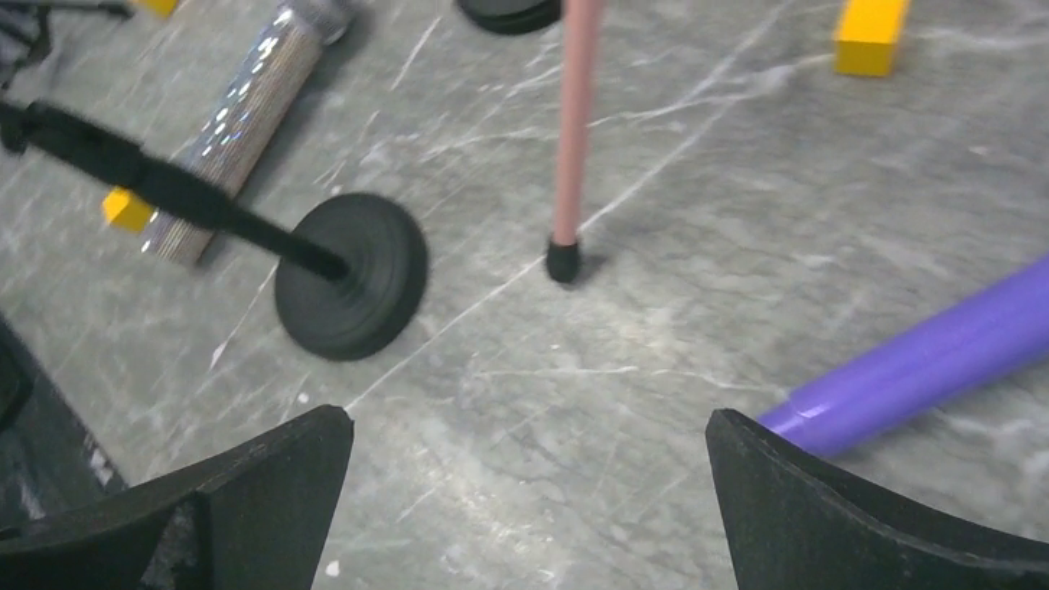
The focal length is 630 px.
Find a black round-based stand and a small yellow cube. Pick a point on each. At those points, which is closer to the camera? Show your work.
Black round-based stand: pixel (344, 316), depth ≈ 37.7 cm
Small yellow cube: pixel (866, 35), depth ≈ 28.6 cm
Compare the depths: 28.6 < 37.7
Closer to the camera: small yellow cube
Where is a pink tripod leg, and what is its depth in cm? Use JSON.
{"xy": [576, 85], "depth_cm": 25.6}
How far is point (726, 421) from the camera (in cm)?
13.9
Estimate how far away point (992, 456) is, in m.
0.254
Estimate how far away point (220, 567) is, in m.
0.093
